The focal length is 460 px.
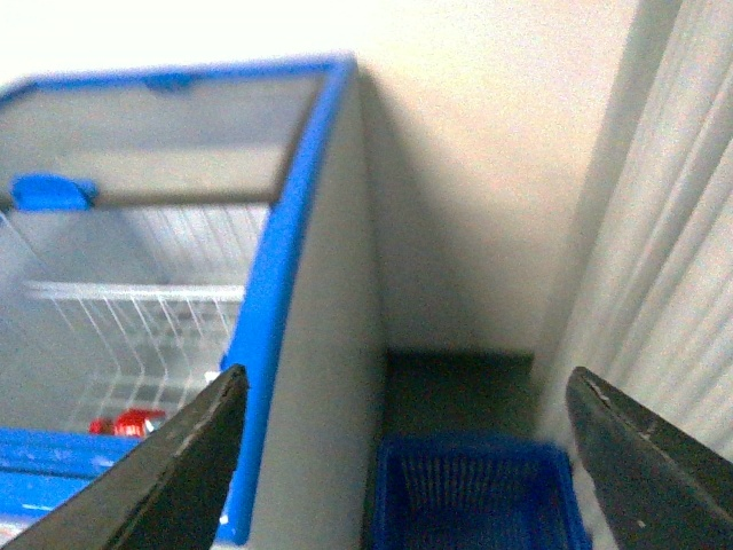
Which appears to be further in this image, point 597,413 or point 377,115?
point 377,115

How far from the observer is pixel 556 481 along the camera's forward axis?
75.8 cm

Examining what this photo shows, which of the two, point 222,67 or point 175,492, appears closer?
point 175,492

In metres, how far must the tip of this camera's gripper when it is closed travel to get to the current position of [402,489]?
0.872

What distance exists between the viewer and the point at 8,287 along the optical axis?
59.8 cm

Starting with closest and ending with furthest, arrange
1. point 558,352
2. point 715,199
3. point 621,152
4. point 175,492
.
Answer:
point 175,492
point 715,199
point 621,152
point 558,352

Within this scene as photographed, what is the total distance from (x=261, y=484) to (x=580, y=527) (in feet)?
1.990

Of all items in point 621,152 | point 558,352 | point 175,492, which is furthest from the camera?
point 558,352

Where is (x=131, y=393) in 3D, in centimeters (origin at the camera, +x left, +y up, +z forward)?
(36.8, -17.6, 70.7)

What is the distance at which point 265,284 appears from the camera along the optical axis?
1.142ft

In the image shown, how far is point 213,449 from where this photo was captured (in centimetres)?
8.3

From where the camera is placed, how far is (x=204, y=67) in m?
0.650

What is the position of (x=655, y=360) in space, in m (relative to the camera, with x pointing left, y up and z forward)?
(-0.313, -0.086, 0.490)

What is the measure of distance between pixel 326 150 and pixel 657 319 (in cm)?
39.6

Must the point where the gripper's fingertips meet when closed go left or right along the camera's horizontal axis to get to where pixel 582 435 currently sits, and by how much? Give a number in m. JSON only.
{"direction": "right", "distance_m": 0.037}

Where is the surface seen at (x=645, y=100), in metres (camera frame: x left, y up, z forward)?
(-0.331, 0.214, 0.536)

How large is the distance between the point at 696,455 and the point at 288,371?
30.5cm

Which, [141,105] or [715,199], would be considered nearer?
[715,199]

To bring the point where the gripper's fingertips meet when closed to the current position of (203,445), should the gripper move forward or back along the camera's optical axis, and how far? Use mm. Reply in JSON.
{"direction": "back", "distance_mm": 22}

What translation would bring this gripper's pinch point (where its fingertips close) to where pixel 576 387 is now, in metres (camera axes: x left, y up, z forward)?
(-0.037, 0.000, -0.003)

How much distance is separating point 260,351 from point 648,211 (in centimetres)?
42.2

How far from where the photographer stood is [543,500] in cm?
81.8

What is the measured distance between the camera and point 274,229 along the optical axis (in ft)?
1.277

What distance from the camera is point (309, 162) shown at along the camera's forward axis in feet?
1.472

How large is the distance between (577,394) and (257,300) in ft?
0.900

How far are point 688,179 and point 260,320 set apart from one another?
39.9 centimetres

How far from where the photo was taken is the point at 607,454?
8.6cm
